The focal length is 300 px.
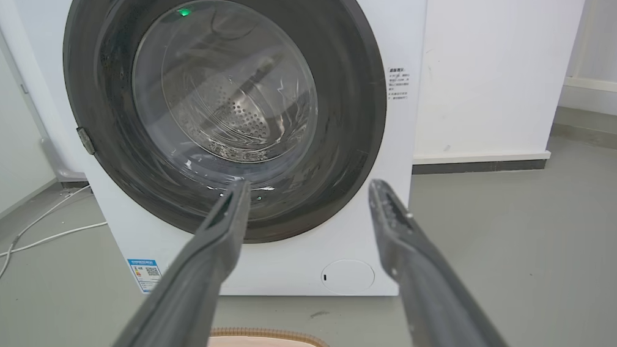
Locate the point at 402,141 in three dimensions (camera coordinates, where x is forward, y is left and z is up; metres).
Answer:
(0.488, -0.150, 0.053)

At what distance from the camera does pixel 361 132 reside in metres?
0.435

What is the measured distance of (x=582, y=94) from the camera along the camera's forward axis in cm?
139.1

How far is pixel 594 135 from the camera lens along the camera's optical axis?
130.5 cm

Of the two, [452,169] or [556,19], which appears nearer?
[556,19]

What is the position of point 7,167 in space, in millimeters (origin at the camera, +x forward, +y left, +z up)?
(1066, 1128, 24)

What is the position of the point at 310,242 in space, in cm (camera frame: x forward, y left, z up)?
(61.1, -0.2, -13.8)

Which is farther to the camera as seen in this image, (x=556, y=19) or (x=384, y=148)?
(x=556, y=19)

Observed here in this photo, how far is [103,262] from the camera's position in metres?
0.896

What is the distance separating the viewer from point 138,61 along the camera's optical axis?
45.6cm

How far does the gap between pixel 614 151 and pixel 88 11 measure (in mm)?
1782

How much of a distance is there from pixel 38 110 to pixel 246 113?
1211 mm

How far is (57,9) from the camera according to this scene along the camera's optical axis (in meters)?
0.417

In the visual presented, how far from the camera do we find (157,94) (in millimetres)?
493

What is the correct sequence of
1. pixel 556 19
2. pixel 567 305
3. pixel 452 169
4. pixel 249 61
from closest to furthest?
pixel 249 61 < pixel 567 305 < pixel 556 19 < pixel 452 169

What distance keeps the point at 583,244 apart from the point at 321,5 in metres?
0.938

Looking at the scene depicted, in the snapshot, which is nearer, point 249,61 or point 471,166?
point 249,61

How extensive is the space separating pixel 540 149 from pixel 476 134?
0.853 ft

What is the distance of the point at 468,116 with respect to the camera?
1067 millimetres

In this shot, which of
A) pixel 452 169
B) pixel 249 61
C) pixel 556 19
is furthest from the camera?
pixel 452 169

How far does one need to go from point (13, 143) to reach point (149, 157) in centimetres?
103.0

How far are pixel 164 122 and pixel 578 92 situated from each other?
178.5cm

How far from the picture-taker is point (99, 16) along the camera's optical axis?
39.8cm
